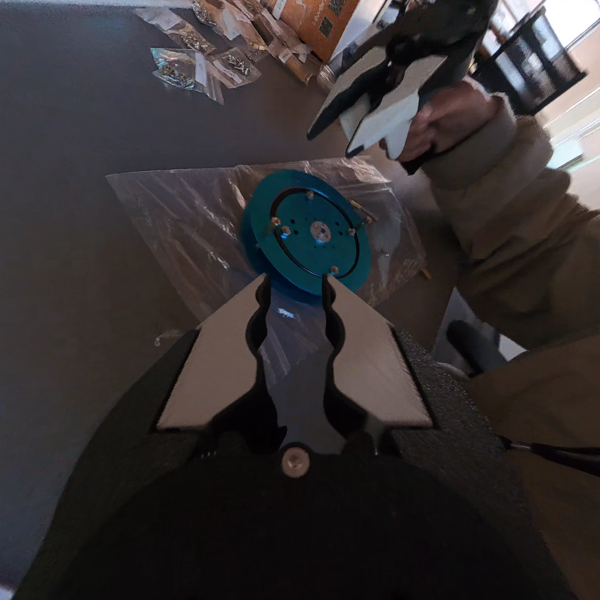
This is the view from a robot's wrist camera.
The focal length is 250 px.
Query: What's the depth to point x=114, y=370?
Result: 13.6 cm
Query: Where along the depth axis is point x=335, y=245, counting from the camera?
Result: 21.9 cm
Query: Say how much deeper point x=405, y=209 sits than point x=0, y=407.
Result: 24.4 cm
Query: Could you estimate how far point x=531, y=264 is from the camera?
Result: 32.4 cm
Query: Estimate the distance from the camera to point x=134, y=268.
Result: 15.8 cm
Query: Is point x=591, y=532 in excess of 30 cm from the lens?
Result: No
Query: How far is point x=591, y=532 to point x=405, y=209?
Result: 34.1 cm
